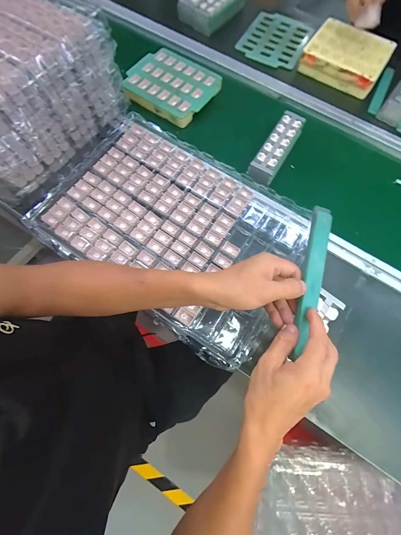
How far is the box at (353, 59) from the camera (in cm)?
62.0
